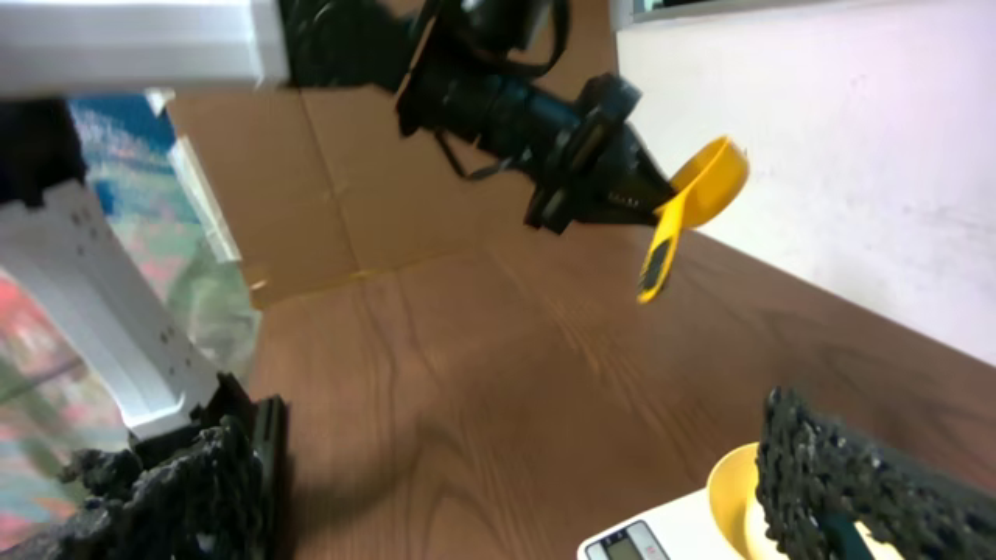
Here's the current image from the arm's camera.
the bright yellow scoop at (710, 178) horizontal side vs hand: right
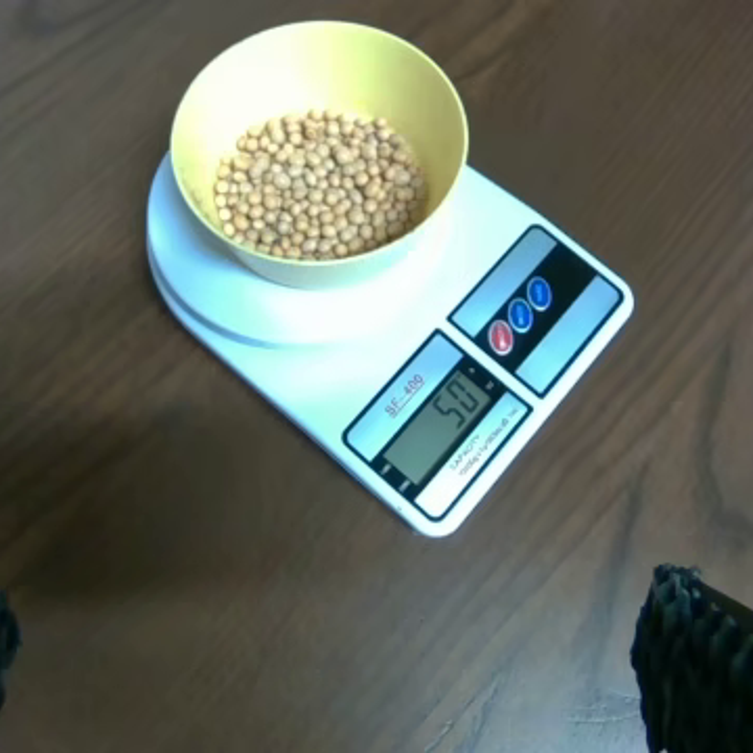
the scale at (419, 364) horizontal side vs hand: right
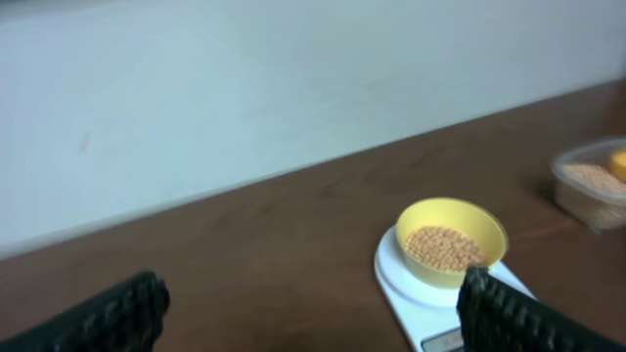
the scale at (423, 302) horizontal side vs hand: right
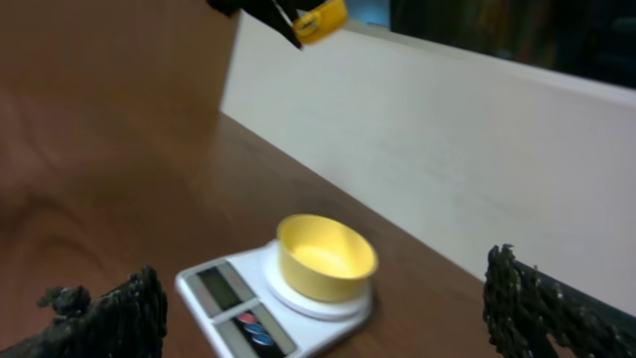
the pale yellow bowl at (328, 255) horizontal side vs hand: right
